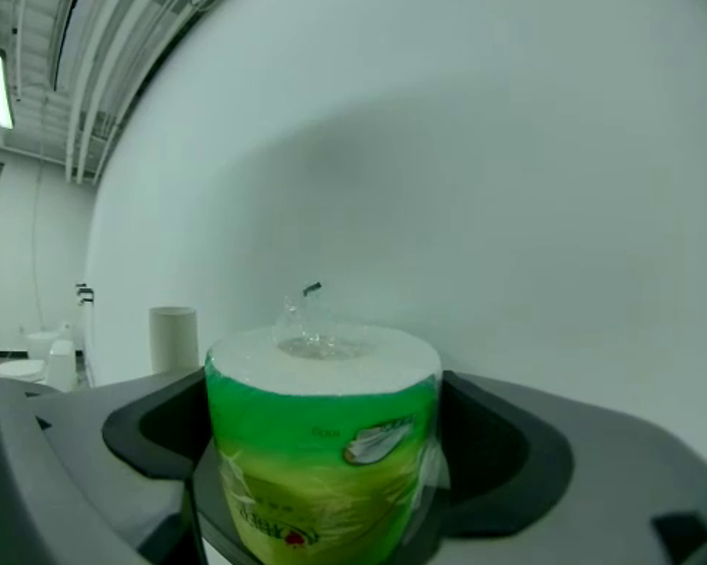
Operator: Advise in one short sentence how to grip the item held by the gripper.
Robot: Hold it firmly around its sides, but gently enough not to crush it or tear the plastic wrap.
Operator: Camera-to-surface at 321,284 range?
Robot: The surface at 321,284 sits about 5.8 inches away.
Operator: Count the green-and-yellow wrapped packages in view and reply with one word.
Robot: One
Operator: Where along the depth axis is the roll at 322,444, counting from the camera?
Robot: The depth is 2.3 inches.
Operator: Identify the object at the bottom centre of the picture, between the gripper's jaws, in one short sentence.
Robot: It is a paper roll in clear plastic packaging with a printed green and yellow design.
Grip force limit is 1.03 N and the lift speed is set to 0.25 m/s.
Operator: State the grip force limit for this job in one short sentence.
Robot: The grip force limit is 1.03 N.
